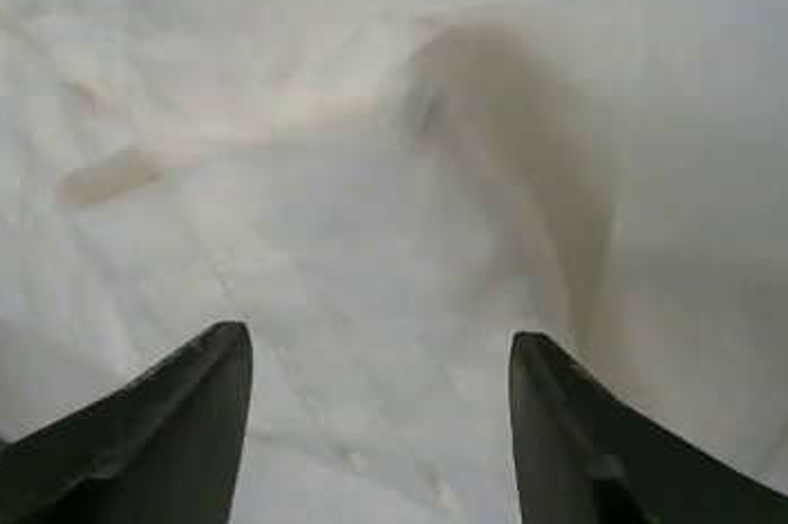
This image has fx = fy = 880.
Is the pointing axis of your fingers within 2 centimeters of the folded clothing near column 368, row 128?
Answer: no
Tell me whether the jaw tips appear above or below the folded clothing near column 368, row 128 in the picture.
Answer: In the picture, the jaw tips are below the folded clothing near column 368, row 128.
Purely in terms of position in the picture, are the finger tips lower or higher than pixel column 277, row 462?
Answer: The finger tips are higher in the picture.
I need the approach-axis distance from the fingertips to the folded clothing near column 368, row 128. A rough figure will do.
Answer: The folded clothing near column 368, row 128 is 9 centimeters ahead.
